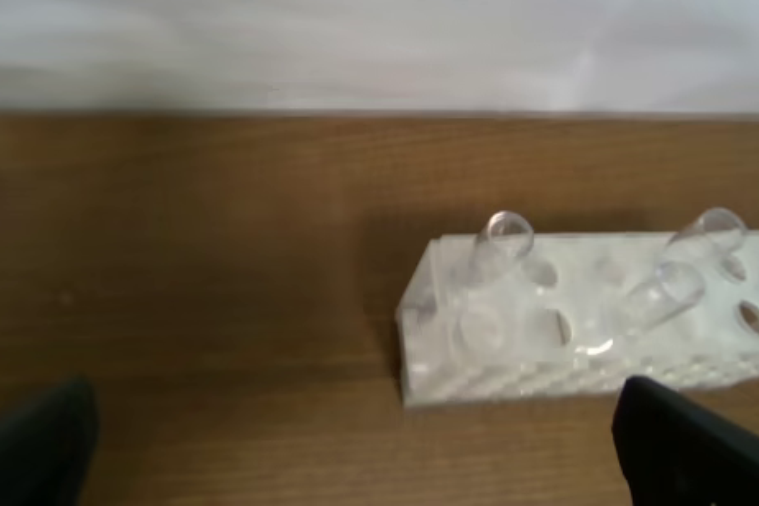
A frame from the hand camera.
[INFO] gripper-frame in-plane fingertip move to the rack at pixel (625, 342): Right 111 mm and down 73 mm
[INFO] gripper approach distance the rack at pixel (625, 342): 107 mm
